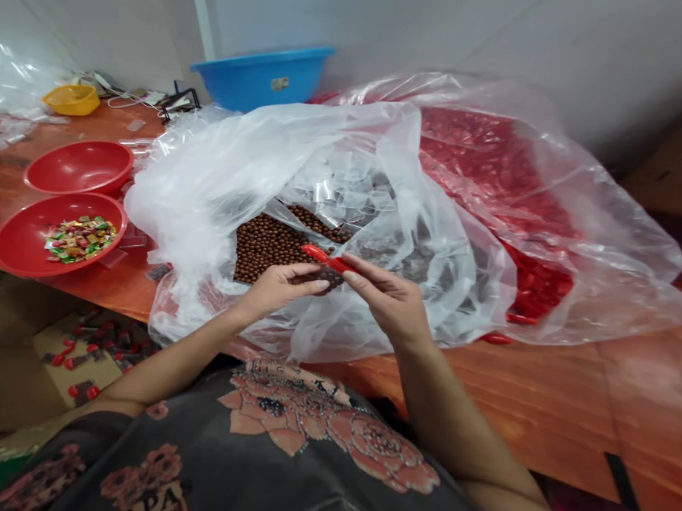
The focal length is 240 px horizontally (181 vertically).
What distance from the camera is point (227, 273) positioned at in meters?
0.39

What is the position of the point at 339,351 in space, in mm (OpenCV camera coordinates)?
(-7, 181, 367)

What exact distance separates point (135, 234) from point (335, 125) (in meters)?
0.48

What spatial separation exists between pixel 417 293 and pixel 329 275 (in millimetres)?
94

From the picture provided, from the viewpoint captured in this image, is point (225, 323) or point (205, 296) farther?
point (205, 296)

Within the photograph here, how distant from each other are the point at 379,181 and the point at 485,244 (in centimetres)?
23.2

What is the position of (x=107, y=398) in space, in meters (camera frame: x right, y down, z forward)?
(-0.250, 0.215, 0.200)

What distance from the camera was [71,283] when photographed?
339 mm

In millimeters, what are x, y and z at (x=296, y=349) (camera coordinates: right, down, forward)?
(-66, 183, 357)

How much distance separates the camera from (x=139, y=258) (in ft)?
1.28

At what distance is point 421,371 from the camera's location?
31.2cm

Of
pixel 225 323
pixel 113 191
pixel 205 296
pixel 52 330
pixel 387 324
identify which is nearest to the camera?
pixel 225 323

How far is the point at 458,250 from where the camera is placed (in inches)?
16.86

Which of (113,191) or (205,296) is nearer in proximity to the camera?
(205,296)

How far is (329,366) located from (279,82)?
70.7cm

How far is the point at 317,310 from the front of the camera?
1.147ft

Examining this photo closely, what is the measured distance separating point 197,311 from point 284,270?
0.18m

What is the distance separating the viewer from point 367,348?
374 mm

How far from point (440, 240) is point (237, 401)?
0.40 metres

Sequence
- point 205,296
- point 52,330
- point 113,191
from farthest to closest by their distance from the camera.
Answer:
point 52,330 → point 113,191 → point 205,296

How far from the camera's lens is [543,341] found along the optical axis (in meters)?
0.55

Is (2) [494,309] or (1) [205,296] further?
(2) [494,309]

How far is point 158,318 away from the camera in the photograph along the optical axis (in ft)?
1.07
